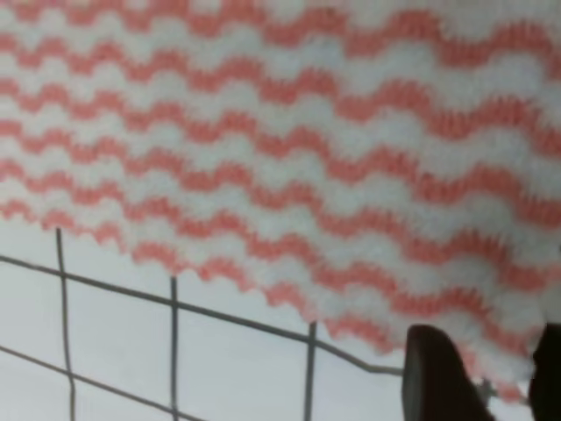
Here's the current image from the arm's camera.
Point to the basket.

Not in this picture

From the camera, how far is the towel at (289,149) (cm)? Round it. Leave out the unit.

14

